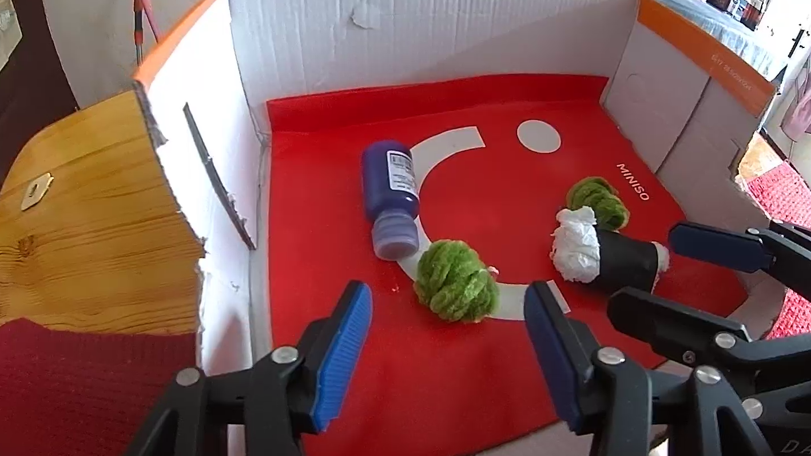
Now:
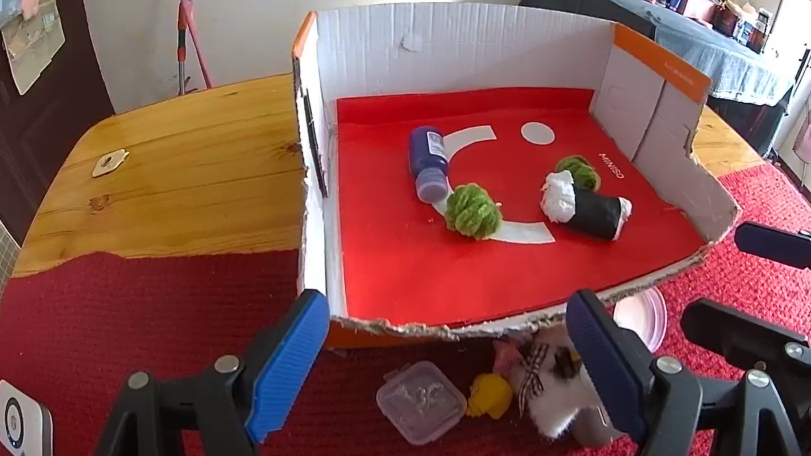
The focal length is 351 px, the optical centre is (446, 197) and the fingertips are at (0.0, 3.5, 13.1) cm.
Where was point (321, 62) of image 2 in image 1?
[240, 51]
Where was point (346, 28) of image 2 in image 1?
[271, 1]
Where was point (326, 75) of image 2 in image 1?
[248, 69]
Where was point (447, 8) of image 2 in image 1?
out of view
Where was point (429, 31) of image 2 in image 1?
out of view
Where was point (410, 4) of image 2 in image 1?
out of view
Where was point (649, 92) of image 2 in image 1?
[685, 89]
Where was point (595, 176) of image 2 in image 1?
[622, 210]
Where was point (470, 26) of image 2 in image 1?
out of view
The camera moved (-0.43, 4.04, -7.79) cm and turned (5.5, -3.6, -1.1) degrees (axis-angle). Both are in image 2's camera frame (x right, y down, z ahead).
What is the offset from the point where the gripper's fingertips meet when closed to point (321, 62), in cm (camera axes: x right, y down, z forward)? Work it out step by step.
Same point in image 1: (240, 51)
Lens distortion: too large to triangulate
Estimated depth ≈ 25.1 cm
Right of the camera ≈ -9.9 cm
Down from the camera ≈ -10.7 cm
From the fingertips = (right, down, depth) - fingertips = (-9.9, -10.7, 25.1) - (0.0, 3.5, 13.1) = (-9.9, -14.2, 12.0) cm
Would closing now pinch that exact spot? no
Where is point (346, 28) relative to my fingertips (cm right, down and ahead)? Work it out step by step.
Same point in image 1: (271, 1)
Lens distortion: too large to triangulate
Estimated depth ≈ 24.1 cm
Right of the camera ≈ -7.7 cm
Down from the camera ≈ -13.1 cm
From the fingertips = (right, down, depth) - fingertips = (-7.7, -13.1, 24.1) - (0.0, 3.5, 13.1) = (-7.7, -16.6, 11.0) cm
Would closing now pinch that exact spot? no
